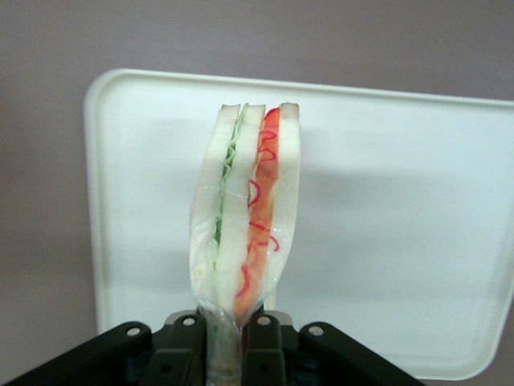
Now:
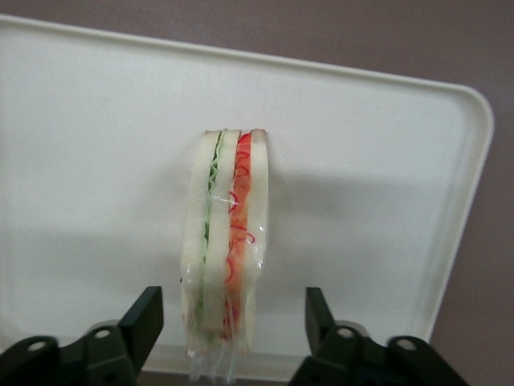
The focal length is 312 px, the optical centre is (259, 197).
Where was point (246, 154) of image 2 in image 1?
moved
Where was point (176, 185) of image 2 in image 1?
hidden
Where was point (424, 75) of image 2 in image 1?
[488, 95]
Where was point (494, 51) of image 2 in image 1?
out of view
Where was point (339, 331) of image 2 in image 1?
on the gripper
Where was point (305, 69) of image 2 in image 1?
[380, 96]
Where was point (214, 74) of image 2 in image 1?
[300, 105]
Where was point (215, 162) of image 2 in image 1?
moved
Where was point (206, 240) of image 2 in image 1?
moved
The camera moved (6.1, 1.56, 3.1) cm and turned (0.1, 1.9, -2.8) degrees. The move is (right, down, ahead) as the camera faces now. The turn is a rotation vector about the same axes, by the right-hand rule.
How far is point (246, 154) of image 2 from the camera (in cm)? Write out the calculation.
Same point in image 1: it moved, so can't triangulate
Estimated depth ≈ 21.4 cm
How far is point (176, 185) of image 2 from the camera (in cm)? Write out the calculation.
Same point in image 1: hidden, so can't triangulate
Estimated depth ≈ 24.2 cm
